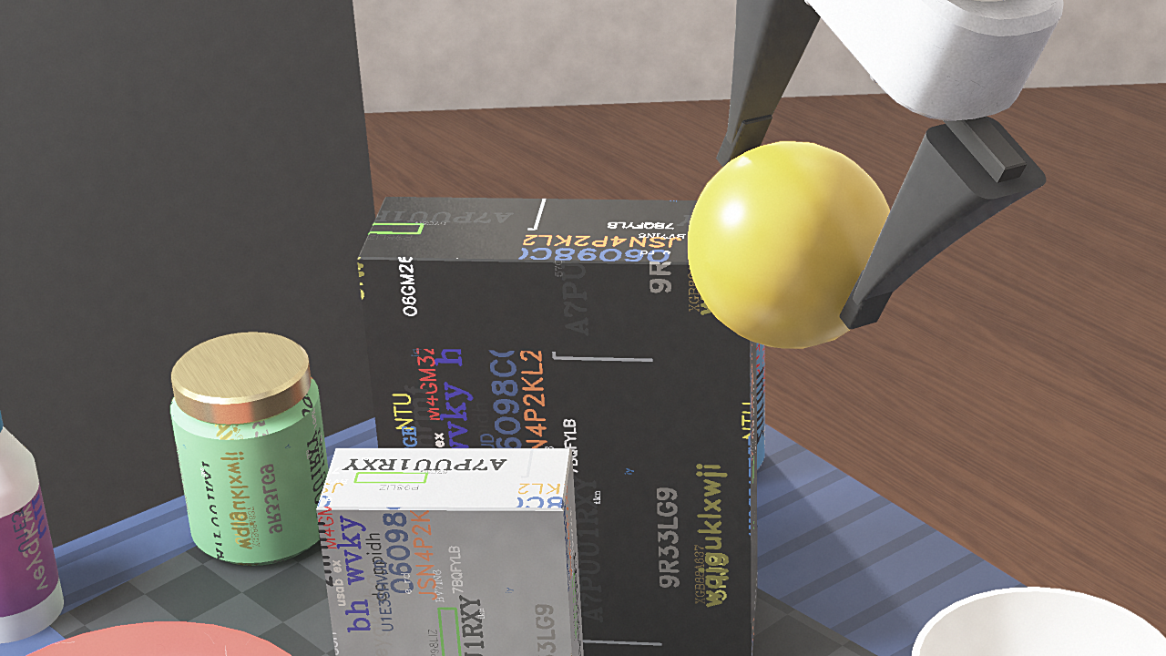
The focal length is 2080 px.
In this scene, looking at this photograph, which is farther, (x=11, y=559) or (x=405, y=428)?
(x=11, y=559)

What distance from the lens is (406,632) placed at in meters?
0.754

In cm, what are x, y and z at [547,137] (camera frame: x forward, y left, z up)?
(369.1, 6.4, 33.8)

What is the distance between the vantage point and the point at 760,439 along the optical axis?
106.0 centimetres

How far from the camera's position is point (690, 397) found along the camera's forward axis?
0.869 metres

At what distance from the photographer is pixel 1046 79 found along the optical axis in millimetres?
3775

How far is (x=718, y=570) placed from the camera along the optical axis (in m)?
0.912

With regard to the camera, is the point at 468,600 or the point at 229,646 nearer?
the point at 468,600

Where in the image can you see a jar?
(250,446)

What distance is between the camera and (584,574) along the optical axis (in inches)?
36.29

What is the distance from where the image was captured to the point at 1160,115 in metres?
3.655

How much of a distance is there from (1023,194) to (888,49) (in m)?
0.057

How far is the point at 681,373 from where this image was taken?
34.01 inches

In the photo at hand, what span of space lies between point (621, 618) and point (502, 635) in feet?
0.614

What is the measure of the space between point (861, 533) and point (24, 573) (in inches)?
15.74

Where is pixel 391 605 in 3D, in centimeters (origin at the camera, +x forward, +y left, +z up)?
(74.8, 6.9, -10.0)

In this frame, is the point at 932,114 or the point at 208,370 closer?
the point at 932,114

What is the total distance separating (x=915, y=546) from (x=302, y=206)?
0.557m
